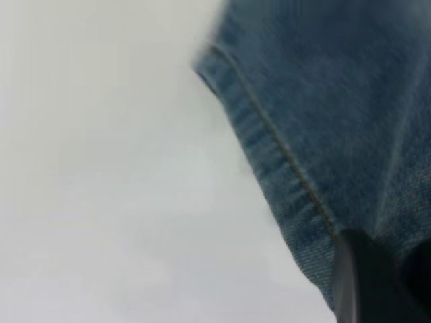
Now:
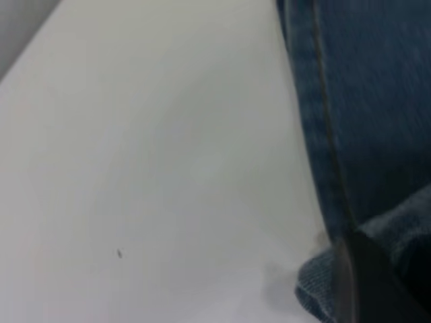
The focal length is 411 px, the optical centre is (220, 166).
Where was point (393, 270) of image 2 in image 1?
on the gripper
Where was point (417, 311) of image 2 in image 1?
on the gripper
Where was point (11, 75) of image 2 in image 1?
out of view
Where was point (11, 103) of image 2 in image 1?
out of view
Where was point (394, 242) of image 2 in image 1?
on the gripper
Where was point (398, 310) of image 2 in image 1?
on the gripper
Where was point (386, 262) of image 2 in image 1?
on the gripper
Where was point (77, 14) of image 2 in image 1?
out of view
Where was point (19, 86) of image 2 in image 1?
out of view
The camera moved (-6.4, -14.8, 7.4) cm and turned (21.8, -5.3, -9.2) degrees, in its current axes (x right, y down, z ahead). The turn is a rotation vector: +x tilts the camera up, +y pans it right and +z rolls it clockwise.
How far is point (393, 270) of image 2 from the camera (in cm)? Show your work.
In image 1: it moves with the camera, so can't triangulate
Depth ≈ 9.9 cm
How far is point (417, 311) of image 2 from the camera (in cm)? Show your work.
In image 1: it moves with the camera, so can't triangulate
Depth ≈ 8.3 cm
